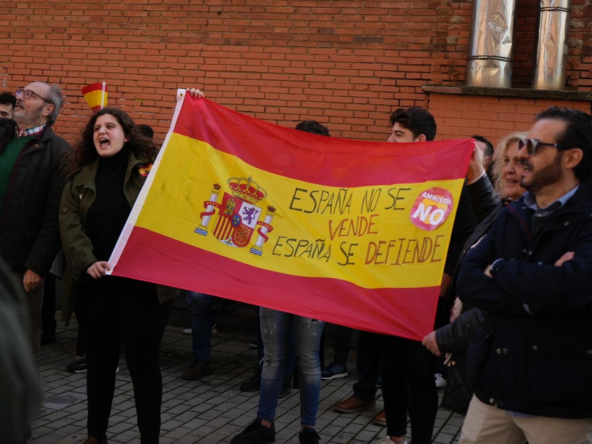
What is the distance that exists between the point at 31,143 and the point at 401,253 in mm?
2660

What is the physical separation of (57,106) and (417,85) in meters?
4.27

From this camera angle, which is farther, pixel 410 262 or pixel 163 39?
pixel 163 39

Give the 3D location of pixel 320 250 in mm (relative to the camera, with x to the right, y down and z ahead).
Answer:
(151, 173, 4342)

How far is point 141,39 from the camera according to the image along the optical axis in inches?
352

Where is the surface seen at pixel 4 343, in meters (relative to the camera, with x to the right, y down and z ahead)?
(-0.48, 0.20, 1.16)

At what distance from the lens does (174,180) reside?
4.53 metres

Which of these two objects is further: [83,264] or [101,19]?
[101,19]

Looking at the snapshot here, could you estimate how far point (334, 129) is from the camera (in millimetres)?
8237

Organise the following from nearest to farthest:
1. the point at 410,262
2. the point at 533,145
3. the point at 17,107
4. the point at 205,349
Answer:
the point at 533,145, the point at 410,262, the point at 17,107, the point at 205,349

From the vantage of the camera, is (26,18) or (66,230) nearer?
(66,230)

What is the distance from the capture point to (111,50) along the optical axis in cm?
908

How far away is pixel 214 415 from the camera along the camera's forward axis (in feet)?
17.9

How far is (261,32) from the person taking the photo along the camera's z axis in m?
8.51

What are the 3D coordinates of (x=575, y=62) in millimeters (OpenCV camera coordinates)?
(3017, -1722, 7611)

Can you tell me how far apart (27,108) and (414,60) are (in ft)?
15.0

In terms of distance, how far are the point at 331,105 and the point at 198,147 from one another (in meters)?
3.85

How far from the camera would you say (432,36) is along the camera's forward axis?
7.96 meters

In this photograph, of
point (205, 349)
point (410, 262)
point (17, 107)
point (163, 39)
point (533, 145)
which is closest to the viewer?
point (533, 145)

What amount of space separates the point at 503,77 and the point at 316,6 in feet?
7.77

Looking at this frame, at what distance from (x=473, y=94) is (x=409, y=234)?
3.67 metres

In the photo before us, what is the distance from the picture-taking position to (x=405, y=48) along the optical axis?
8.05 meters

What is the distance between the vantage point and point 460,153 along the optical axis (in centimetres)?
418
